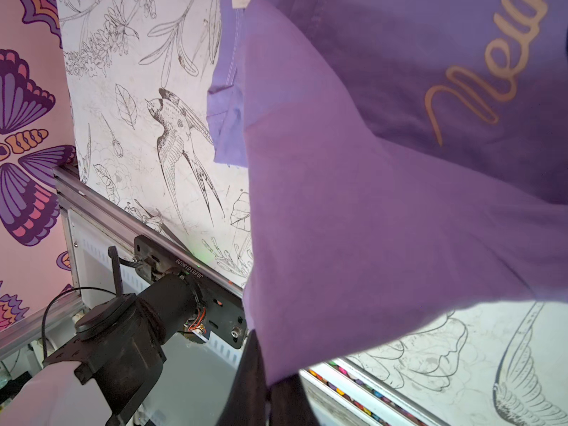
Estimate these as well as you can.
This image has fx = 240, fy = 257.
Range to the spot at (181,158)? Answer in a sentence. Seen from the camera, the spot at (181,158) lies at a depth of 26.0 cm.
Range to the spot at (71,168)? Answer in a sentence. Seen from the camera, the spot at (71,168) lies at a depth of 39.9 cm.
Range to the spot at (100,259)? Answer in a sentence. Seen from the camera, the spot at (100,259) lies at a depth of 40.4 cm.
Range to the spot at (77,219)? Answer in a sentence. Seen from the camera, the spot at (77,219) lies at a depth of 39.6 cm.
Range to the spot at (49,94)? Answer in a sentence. Seen from the camera, the spot at (49,94) lies at a depth of 34.3 cm.
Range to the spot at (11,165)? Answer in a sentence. Seen from the camera, the spot at (11,165) lies at a depth of 33.3 cm.
